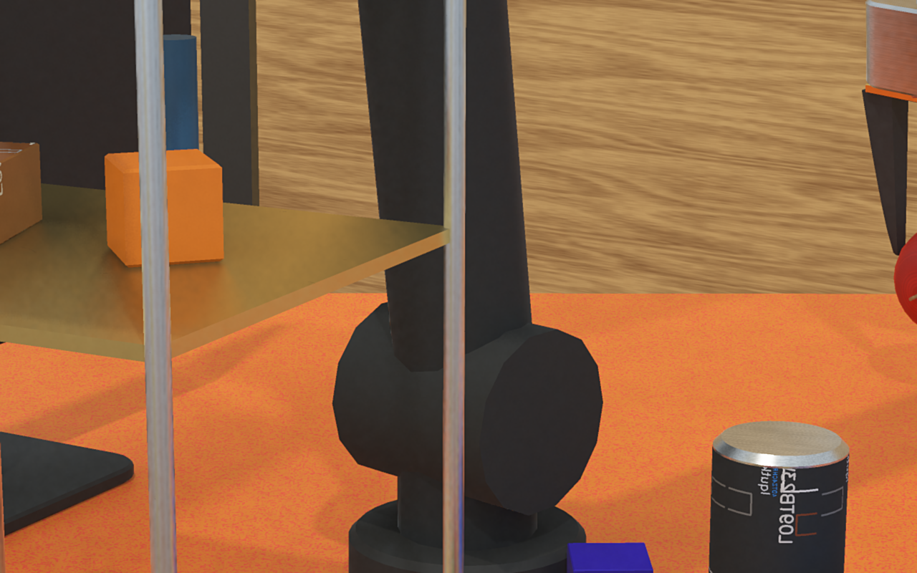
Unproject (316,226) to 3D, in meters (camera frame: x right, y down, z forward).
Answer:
(-0.063, -0.026, 1.012)

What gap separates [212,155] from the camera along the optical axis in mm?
2900

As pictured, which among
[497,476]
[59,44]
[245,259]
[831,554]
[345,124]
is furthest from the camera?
[345,124]

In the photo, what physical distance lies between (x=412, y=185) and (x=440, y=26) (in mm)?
85

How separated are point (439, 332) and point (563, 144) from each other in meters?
2.88

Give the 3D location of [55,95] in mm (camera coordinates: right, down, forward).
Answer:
(-256, -121, 1452)

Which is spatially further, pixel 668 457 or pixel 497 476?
pixel 668 457

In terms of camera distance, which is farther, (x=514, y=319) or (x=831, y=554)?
(x=514, y=319)

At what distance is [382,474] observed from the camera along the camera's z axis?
4.754 ft

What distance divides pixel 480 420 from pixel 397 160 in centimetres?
13.8

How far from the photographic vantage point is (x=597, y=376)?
4.014 feet

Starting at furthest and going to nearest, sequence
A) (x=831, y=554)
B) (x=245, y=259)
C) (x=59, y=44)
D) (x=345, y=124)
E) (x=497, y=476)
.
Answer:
(x=345, y=124), (x=59, y=44), (x=497, y=476), (x=831, y=554), (x=245, y=259)

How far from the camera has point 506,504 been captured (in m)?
1.18

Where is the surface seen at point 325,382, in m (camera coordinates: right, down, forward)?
(-0.096, 0.069, 1.659)

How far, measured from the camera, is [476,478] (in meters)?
1.17

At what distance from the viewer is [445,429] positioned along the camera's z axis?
3.383 ft

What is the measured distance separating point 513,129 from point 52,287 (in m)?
0.34

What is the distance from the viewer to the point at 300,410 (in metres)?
1.59

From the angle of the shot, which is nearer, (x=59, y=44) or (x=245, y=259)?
(x=245, y=259)

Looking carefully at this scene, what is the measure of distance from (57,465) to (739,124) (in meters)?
2.52

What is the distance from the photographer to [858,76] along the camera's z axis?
12.057 ft

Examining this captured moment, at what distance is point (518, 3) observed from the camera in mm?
4038

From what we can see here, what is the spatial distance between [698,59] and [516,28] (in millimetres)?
372
